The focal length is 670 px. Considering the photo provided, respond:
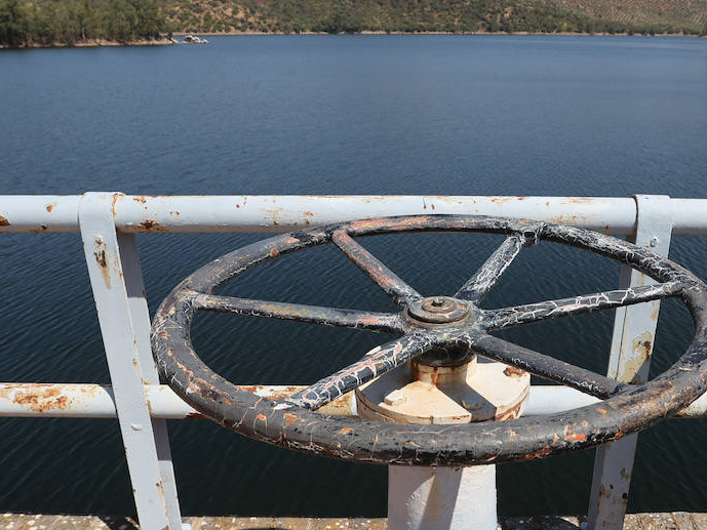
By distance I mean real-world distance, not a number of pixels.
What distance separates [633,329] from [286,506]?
5.26 meters

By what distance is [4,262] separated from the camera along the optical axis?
12.3m

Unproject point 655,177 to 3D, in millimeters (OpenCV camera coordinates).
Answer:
(7614, -2192, 16220)

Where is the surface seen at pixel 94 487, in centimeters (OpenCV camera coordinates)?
(-252, 223, 695)

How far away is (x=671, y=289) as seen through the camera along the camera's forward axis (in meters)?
1.37

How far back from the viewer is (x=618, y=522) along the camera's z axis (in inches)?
85.5

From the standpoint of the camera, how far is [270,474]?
22.9ft

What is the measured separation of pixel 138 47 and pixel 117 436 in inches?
3160

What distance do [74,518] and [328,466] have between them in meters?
4.56

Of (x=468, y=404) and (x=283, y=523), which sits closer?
(x=468, y=404)

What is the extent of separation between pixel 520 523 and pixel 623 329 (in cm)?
101

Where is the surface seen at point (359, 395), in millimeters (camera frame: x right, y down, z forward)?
(16, 252, 1284)

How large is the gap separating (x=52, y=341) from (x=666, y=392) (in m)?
9.50

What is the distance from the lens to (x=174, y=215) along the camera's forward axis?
6.76 feet

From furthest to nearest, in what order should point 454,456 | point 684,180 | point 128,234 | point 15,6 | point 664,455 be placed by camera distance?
point 15,6 > point 684,180 > point 664,455 > point 128,234 > point 454,456

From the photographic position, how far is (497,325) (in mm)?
1266

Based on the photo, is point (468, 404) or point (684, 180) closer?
point (468, 404)

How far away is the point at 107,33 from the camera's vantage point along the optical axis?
3295 inches

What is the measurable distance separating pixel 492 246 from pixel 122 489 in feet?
22.4

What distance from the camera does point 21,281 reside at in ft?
37.6

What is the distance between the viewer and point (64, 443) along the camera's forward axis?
7660 millimetres

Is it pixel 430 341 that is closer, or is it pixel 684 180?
pixel 430 341

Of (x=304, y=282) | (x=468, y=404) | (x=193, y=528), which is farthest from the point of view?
(x=304, y=282)
